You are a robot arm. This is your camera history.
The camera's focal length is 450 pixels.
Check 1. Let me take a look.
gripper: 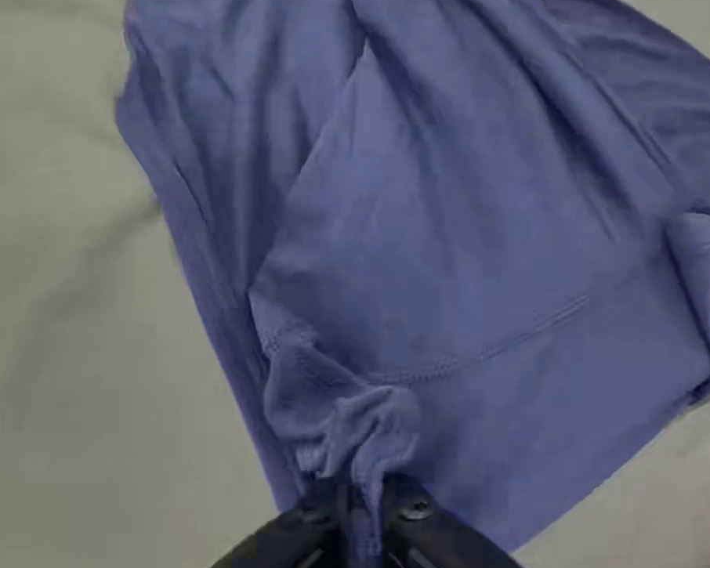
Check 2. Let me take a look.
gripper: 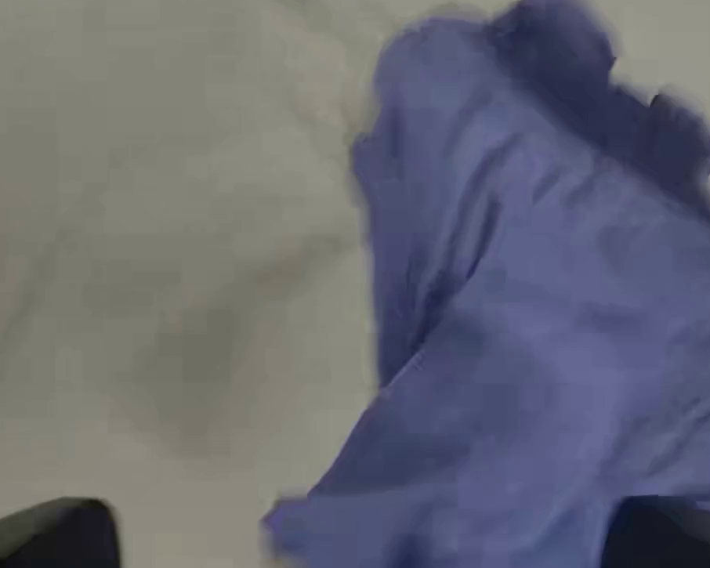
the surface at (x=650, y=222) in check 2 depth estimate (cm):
24.8
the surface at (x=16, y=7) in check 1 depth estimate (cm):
21.3
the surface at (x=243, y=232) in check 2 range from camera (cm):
20.9
